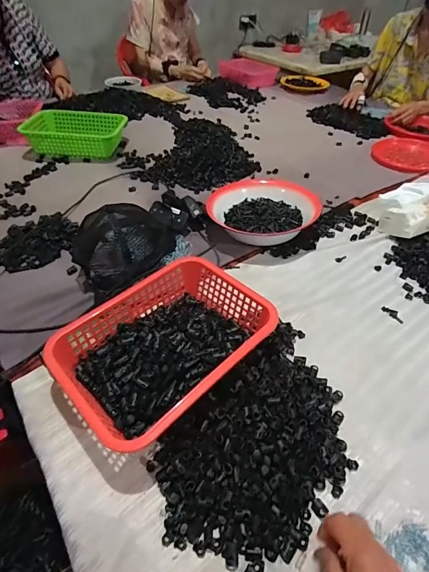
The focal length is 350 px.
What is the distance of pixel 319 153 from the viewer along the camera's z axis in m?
1.168

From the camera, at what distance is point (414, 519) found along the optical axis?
1.332ft

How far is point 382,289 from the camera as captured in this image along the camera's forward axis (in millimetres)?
691

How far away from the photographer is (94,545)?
38.5cm

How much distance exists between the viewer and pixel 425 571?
373mm

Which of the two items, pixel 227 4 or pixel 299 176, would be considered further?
pixel 227 4

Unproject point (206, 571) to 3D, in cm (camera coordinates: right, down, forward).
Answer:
(-0.8, 30.7, 37.3)

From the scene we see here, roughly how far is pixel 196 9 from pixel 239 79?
63.7 centimetres

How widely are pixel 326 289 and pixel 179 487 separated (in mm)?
452

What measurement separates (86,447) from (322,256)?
1.892ft

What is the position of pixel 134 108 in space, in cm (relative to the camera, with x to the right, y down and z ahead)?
(-30.6, -68.1, 133.1)

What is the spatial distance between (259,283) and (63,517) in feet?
1.561

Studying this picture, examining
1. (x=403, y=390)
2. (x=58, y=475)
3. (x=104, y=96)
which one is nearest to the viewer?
(x=58, y=475)

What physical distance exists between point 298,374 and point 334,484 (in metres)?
0.148

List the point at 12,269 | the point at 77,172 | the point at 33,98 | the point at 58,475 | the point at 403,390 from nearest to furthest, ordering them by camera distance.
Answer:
the point at 58,475, the point at 403,390, the point at 12,269, the point at 77,172, the point at 33,98

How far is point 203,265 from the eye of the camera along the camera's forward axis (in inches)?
23.90

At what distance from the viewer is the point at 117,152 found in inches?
42.79

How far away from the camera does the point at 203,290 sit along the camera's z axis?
63.3cm

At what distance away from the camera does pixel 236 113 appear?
1414 millimetres

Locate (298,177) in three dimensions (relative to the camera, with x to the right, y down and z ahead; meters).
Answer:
(0.248, -0.319, 1.022)

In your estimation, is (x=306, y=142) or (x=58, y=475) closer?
(x=58, y=475)

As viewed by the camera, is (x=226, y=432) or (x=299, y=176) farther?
(x=299, y=176)

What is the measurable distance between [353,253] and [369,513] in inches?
20.16
